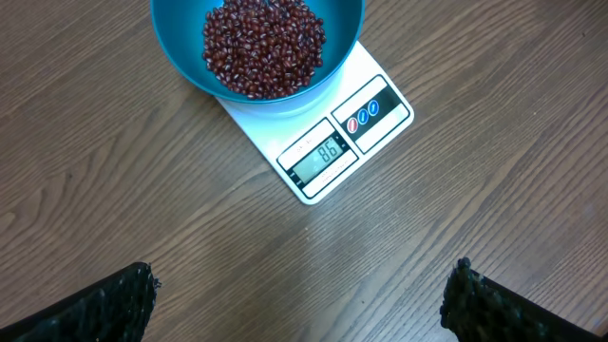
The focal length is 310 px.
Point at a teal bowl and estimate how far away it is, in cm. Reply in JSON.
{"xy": [178, 14], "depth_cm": 26.1}
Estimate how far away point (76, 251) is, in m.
0.32
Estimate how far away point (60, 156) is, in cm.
32.5
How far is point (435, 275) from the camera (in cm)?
32.8
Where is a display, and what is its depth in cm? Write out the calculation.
Position in the image: (328, 151)
Endpoints: (299, 176), (337, 143)
Size in pixels = sqrt((337 - 299)**2 + (176 - 143)**2) = 50 px
Physical size ~ 5.1 cm
Distance from the camera = focal length * physical size / size in pixels = 310 * 5.1 / 50 = 31.6 cm
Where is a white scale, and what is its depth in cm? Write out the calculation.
Position in the image: (319, 132)
Endpoints: (263, 154), (376, 62)
Size in pixels = sqrt((376 - 263)**2 + (154 - 62)**2) = 146 px
Physical size ~ 15.1 cm
Distance from the camera = focal length * physical size / size in pixels = 310 * 15.1 / 146 = 32.1 cm
